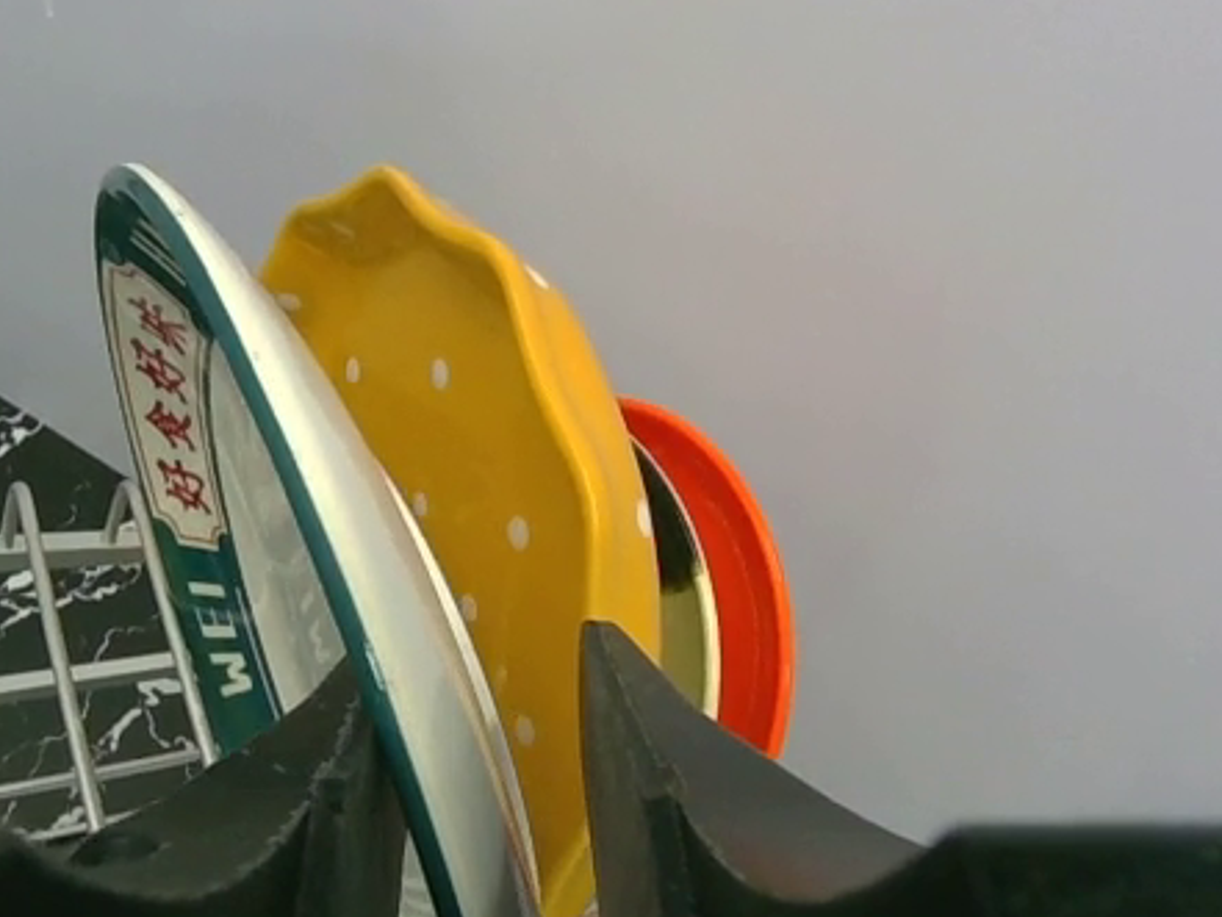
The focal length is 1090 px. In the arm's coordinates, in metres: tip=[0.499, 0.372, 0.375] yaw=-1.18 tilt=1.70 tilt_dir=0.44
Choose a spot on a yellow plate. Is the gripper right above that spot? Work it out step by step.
Yellow plate: at (461, 361)
Where the gripper would land: below the picture
Gap right in the picture ≈ -0.002 m
Gap up in the picture ≈ 0.090 m
Picture right, in the arm's axes = (cos(yaw), sin(yaw)) = (cos(-1.18), sin(-1.18)) = (0.381, -0.925)
Picture up, in the arm's axes = (-sin(yaw), cos(yaw)) = (0.925, 0.381)
Move = gap right * picture right + gap up * picture up = -0.002 * (0.381, -0.925) + 0.090 * (0.925, 0.381) = (0.082, 0.036) m
New position = tip + move = (0.499, 0.372) + (0.082, 0.036) = (0.581, 0.408) m
Distance to move = sqrt(0.082^2 + 0.036^2) = 0.090 m
Lined up (within 0.02 m)? 0.090 >= 0.02, so no
